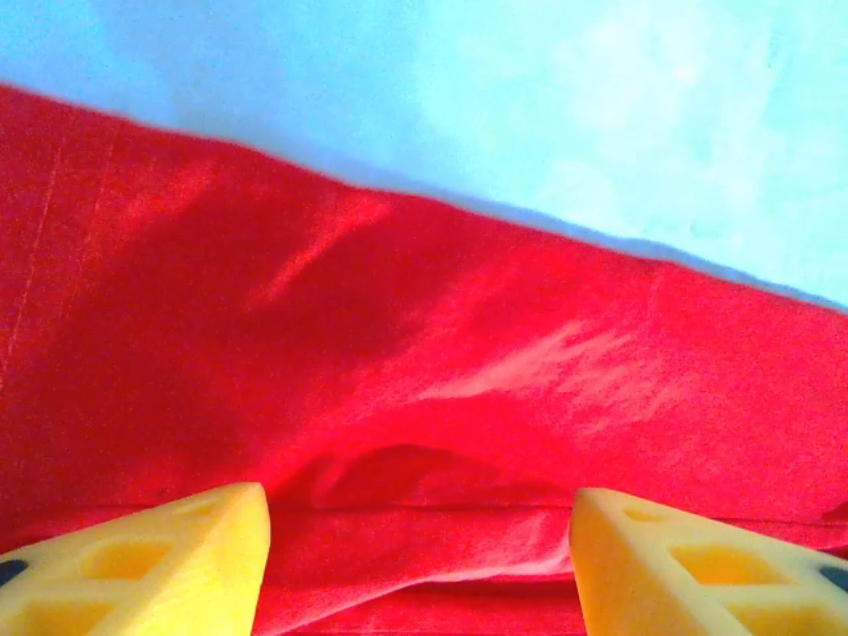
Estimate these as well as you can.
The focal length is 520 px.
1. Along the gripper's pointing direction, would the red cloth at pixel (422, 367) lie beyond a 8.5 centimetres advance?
no
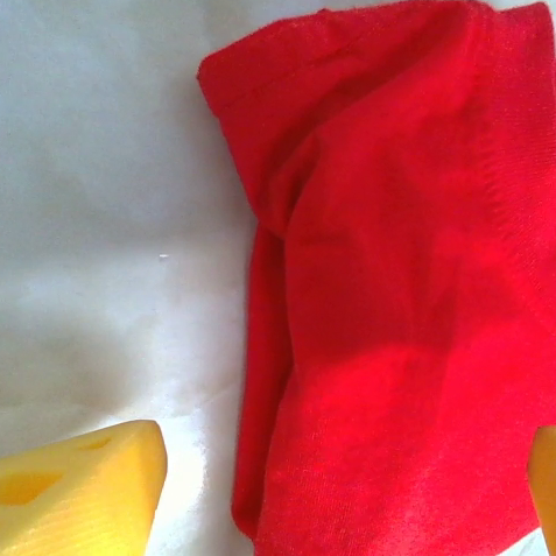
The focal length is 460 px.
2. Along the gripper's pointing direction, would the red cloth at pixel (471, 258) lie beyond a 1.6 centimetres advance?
yes
